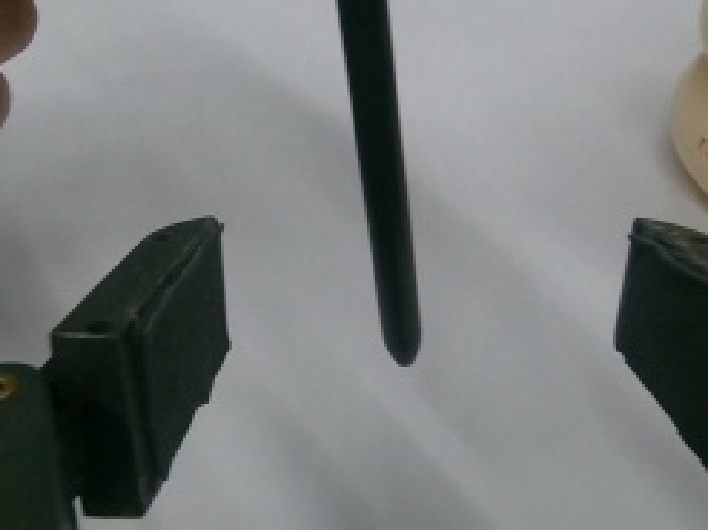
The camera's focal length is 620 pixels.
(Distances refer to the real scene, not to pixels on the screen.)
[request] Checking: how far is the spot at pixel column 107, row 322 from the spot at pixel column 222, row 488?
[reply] 8.2 centimeters
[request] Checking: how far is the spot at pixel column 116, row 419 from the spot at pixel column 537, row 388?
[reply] 10.9 centimeters
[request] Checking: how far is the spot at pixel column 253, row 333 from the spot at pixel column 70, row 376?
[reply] 10.0 centimeters
